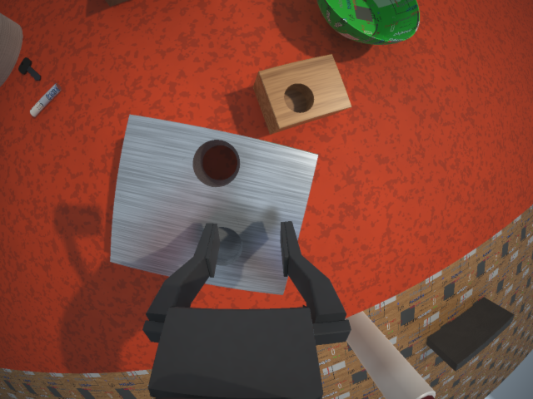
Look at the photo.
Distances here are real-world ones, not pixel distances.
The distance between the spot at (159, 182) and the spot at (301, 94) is 135 millimeters.
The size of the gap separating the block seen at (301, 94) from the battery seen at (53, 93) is 203 millimeters.
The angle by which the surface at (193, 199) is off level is 0°.
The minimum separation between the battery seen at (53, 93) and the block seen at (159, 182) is 120 millimeters.
